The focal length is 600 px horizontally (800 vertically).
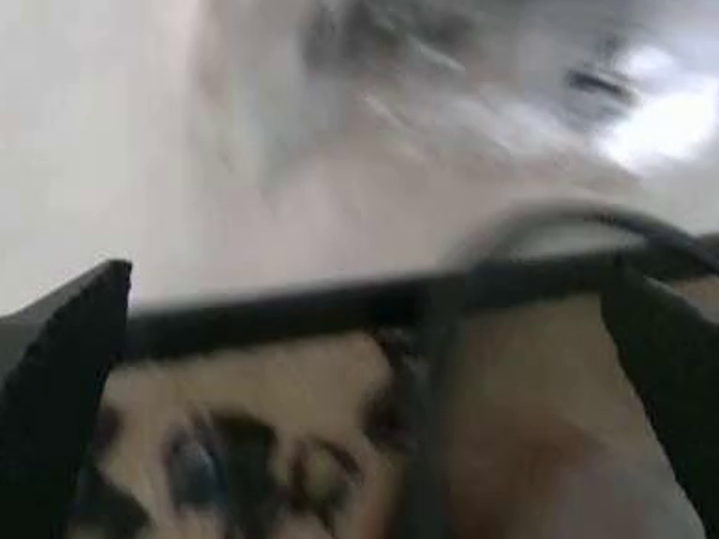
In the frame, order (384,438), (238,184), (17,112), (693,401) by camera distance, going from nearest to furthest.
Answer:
(693,401)
(17,112)
(238,184)
(384,438)

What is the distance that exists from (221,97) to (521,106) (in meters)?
0.210

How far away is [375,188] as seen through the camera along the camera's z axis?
50.8 centimetres

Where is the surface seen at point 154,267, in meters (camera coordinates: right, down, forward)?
(-0.167, -0.001, 0.480)

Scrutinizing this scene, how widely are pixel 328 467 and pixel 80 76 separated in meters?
0.306

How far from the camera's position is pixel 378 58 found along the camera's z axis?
400 mm

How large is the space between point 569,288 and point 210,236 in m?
0.414

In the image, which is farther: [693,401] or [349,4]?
[349,4]

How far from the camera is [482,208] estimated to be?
1.883 ft

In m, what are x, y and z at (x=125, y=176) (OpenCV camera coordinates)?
(-0.167, -0.049, 0.419)

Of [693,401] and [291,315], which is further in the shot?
[291,315]

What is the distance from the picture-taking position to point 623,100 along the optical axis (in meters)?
0.434

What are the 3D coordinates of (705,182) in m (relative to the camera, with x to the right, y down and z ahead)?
(0.361, -0.068, 0.663)

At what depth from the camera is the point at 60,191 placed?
0.408 meters

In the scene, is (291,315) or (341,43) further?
(291,315)

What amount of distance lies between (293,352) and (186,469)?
13.8 centimetres

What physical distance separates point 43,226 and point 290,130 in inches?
7.35

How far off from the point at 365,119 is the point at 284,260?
0.141 metres

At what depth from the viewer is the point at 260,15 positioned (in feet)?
1.127

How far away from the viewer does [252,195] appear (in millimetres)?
468

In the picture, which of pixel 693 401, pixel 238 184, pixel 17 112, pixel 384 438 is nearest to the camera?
pixel 693 401

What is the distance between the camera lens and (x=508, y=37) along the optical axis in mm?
403

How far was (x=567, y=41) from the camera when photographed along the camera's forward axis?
0.410 meters
